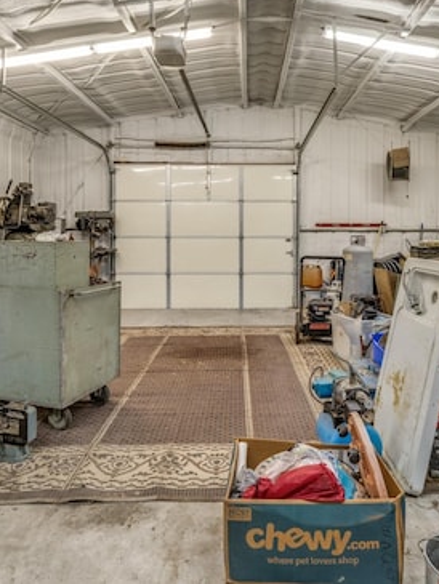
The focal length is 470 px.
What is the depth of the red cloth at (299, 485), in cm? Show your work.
Edges: (242, 493), (344, 498)
True span ≈ 37.9 cm
Apparent span = sqrt((344 - 242)^2 + (498 - 493)^2) = 102 px
Depth = focal length * true span / apparent span = 470 * 37.9 / 102 = 174.6 cm
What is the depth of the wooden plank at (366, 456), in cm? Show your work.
Edges: (356, 412), (377, 499)
True span ≈ 37.5 cm
Apparent span = sqrt((377 - 356)^2 + (499 - 412)^2) = 89 px
Depth = focal length * true span / apparent span = 470 * 37.5 / 89 = 198.0 cm
